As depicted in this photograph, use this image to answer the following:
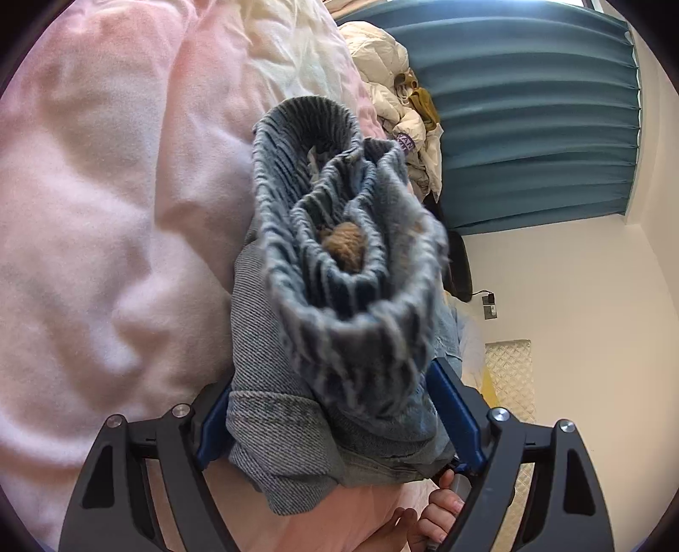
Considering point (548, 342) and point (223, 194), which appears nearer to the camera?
point (223, 194)

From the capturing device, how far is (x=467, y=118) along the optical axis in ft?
3.540

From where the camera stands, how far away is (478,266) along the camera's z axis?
5.607ft

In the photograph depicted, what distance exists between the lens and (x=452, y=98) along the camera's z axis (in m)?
1.002

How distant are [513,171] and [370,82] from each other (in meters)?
1.184

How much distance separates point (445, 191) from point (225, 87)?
1.755 meters

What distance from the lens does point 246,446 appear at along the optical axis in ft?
0.230

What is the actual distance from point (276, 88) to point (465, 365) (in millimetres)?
1072

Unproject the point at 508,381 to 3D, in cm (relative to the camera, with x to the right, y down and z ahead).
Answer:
(92.1, 49.5, 113.4)

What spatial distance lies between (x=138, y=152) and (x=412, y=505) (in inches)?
21.60

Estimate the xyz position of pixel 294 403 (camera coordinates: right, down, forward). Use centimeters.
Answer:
(-1.4, 3.7, 7.9)

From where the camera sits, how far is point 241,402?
75 millimetres

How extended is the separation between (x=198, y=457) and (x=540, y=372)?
5.457 feet

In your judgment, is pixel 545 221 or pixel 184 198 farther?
pixel 545 221

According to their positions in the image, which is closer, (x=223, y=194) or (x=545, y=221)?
(x=223, y=194)

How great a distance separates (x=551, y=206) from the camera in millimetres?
1392

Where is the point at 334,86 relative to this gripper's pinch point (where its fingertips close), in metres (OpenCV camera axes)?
(-0.005, -0.276, 0.110)

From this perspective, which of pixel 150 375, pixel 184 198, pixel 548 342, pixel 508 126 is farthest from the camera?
pixel 548 342

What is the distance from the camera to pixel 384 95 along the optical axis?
730 millimetres

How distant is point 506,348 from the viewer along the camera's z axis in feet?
4.031

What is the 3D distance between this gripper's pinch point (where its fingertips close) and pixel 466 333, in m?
1.071

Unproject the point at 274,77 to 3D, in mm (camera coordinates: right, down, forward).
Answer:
(-52, -170, 153)

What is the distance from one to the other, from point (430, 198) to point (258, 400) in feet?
5.723

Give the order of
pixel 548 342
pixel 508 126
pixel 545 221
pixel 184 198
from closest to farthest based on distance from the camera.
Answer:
pixel 184 198 → pixel 508 126 → pixel 548 342 → pixel 545 221

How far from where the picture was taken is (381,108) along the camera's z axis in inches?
29.20

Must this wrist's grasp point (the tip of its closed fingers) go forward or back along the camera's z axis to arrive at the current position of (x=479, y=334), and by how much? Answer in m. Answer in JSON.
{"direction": "forward", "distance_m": 0.939}

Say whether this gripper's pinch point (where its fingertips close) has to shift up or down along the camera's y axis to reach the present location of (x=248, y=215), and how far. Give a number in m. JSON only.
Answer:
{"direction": "up", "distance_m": 0.075}
